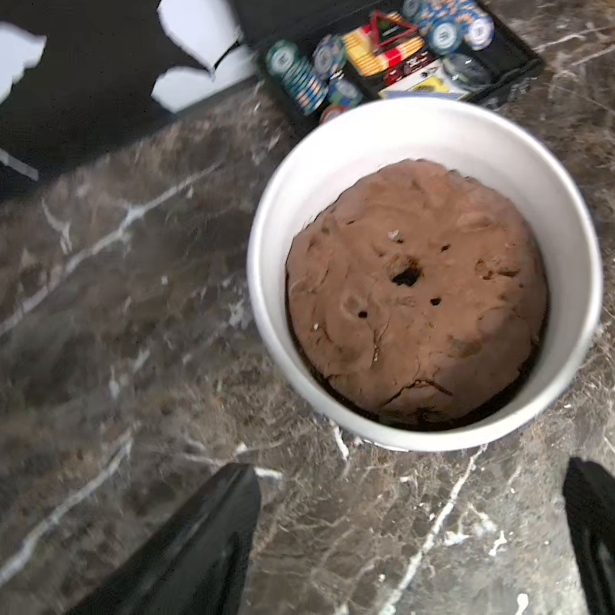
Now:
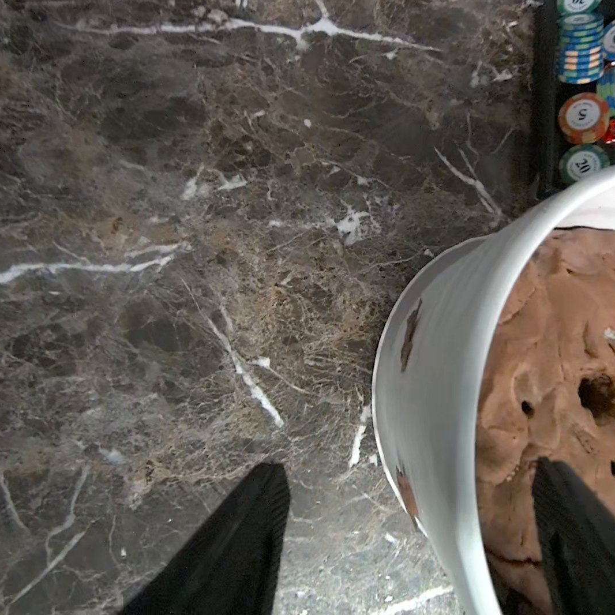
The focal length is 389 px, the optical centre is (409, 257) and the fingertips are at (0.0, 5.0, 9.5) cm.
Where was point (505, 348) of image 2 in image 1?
[325, 295]
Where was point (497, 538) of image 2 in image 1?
[381, 392]
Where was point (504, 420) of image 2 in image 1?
[347, 331]
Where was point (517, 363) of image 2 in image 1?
[339, 297]
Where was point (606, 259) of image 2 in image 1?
[367, 197]
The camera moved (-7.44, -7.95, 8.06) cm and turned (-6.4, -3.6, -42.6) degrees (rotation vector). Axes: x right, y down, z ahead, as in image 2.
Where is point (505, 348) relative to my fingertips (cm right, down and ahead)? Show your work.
Same point in image 1: (325, 295)
Lens distortion: small
Without the rotation = (325, 295) rotated by (6.4, 3.6, 42.6) degrees = (360, 197)
Disparity in y = 197 − 348 = -151 px
Pixels from centre = 197 − 257 = -60 px
Depth = (focal length × move down − pixels from centre × move ahead) / disparity = (389 × (-7.95) − (-60) × 8.06) / (-151) = (-3092.55 − (-483.6)) / (-151) = -2608.95 / (-151) = 17.3 cm
Right of the camera ≈ 4.2 cm
Down from the camera ≈ 3.8 cm
From the fingertips = (right, down, depth) − fingertips = (4.2, 3.8, 17.3) − (0.0, 5.0, 9.5) = (4.2, -1.2, 7.8) cm
Between the fingers? no
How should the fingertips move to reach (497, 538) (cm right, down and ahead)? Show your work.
Same point in image 1: (381, 392)
Lens distortion: small
Without the rotation = (381, 392) rotated by (6.4, 3.6, 42.6) degrees = (338, 304)
Disparity in y = 304 − 538 = -234 px
Pixels from centre = 304 − 257 = 47 px
Depth = (focal length × move down − pixels from centre × move ahead) / disparity = (389 × (-7.95) − 47 × 8.06) / (-234) = (-3092.55 − 378.82) / (-234) = -3471.37 / (-234) = 14.8 cm
Right of the camera ≈ 3.3 cm
Down from the camera ≈ 10.0 cm
From the fingertips = (right, down, depth) − fingertips = (3.3, 10.0, 14.8) − (0.0, 5.0, 9.5) = (3.3, 5.0, 5.3) cm
Between the fingers? no
